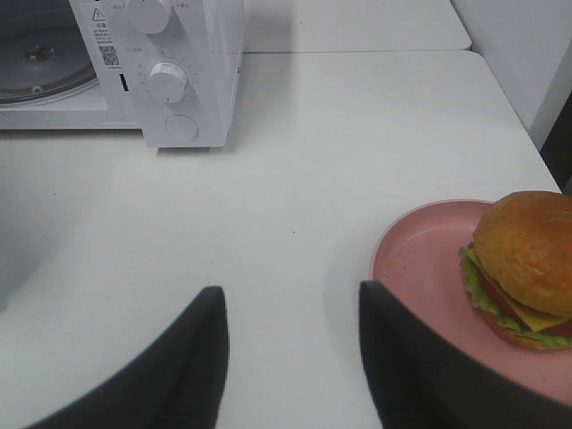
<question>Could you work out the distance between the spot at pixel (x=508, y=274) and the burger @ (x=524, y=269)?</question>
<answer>Around 0.5 in.</answer>
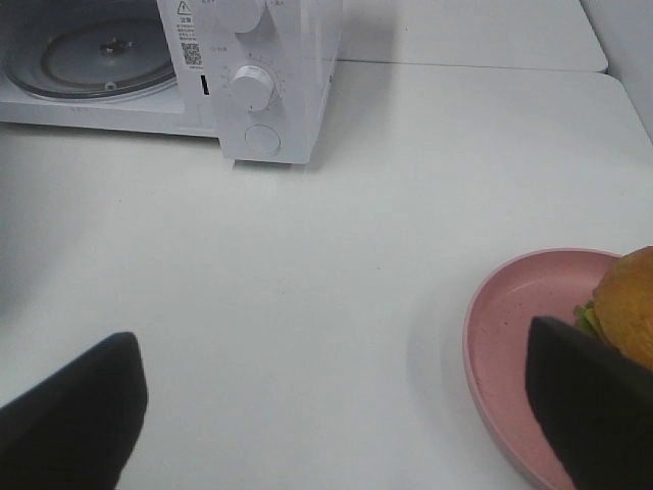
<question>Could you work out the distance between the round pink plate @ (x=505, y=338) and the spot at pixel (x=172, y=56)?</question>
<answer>Around 14.8 in.</answer>
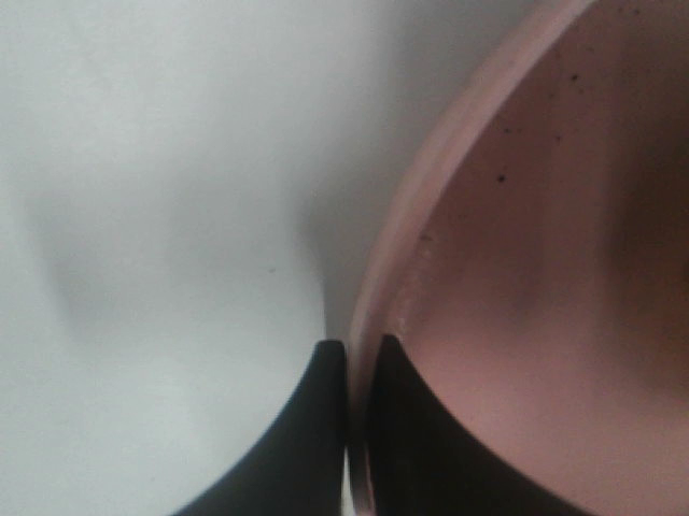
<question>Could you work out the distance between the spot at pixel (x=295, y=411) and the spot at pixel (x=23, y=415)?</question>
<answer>Around 3.4 in.</answer>
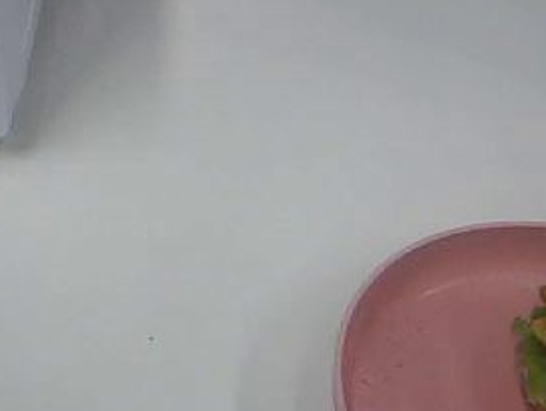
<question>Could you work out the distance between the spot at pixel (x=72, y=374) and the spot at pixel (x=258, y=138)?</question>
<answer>Around 7.2 in.</answer>
